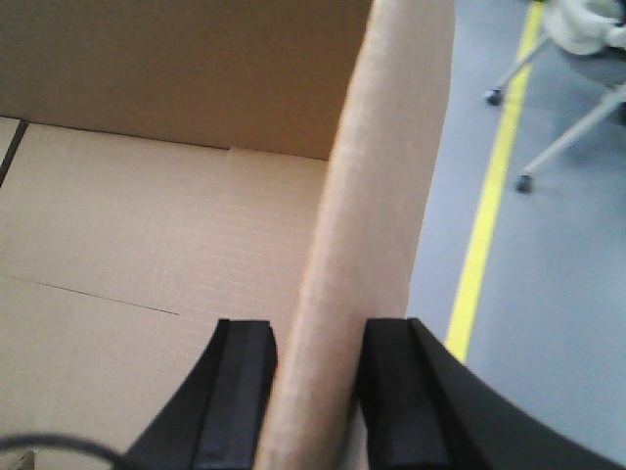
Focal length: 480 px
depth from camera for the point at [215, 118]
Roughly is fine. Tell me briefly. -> Depth: 31 centimeters.
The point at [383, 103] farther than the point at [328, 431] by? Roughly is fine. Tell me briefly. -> The point at [383, 103] sits 2 centimeters further back.
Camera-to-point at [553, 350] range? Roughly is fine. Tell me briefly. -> I'd say 101 centimeters.
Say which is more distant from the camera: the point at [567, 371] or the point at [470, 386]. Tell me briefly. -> The point at [567, 371] is further away.
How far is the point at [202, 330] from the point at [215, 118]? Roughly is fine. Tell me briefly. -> About 14 centimeters, straight-line.
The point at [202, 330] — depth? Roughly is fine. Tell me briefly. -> 32 centimeters, roughly.
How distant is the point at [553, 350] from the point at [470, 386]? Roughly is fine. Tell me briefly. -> Estimated: 107 centimeters.
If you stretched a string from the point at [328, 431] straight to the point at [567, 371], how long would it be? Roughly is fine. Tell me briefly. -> Roughly 111 centimeters in a straight line.
